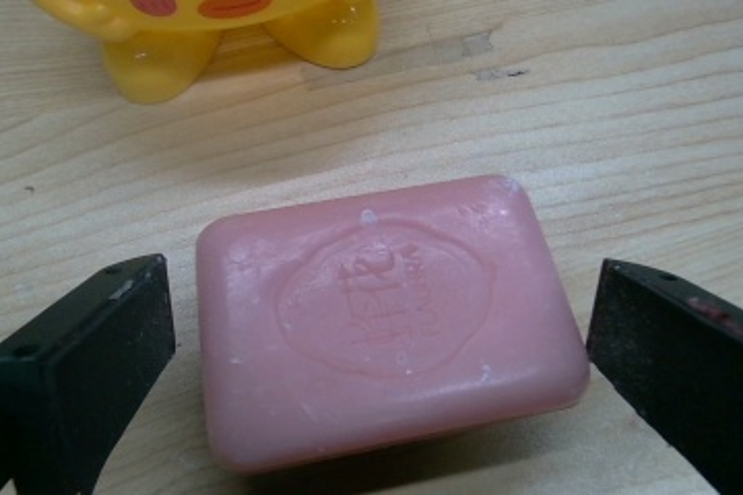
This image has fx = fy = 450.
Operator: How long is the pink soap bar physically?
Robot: 7 cm.
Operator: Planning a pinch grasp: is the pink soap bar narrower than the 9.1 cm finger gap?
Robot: yes
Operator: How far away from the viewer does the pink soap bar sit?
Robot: The camera is 9 cm from the pink soap bar.
